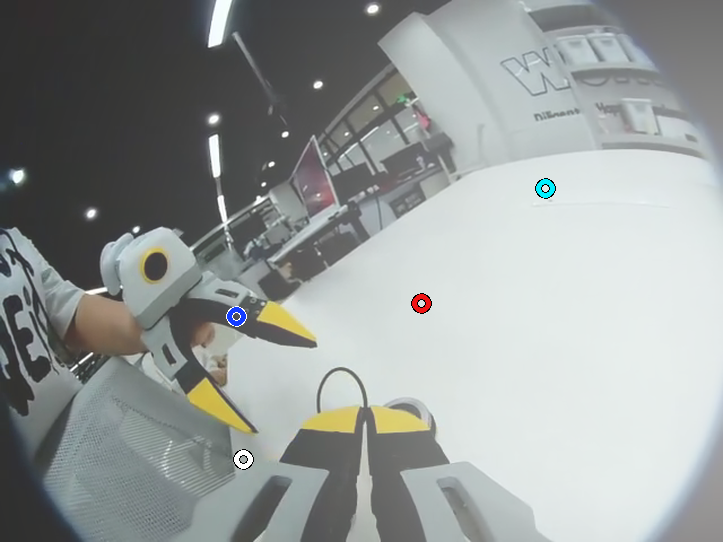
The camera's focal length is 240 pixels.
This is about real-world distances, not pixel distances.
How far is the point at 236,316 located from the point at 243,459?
About 15.1cm
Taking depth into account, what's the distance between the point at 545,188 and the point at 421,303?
About 41.0cm
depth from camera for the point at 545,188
About 37.1cm
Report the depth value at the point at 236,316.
About 16.6cm
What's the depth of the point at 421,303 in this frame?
About 26.9cm
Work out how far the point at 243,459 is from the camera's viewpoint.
About 17.2cm
